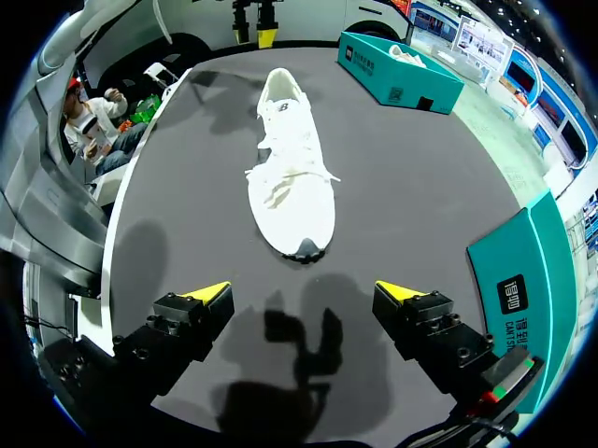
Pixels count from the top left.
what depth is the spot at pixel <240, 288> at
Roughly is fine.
22 cm
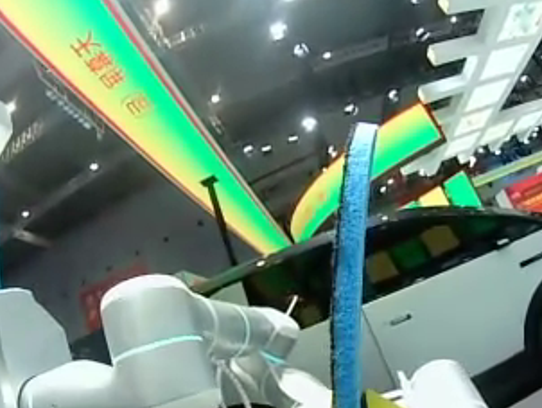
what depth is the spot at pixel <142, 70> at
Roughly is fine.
481 cm
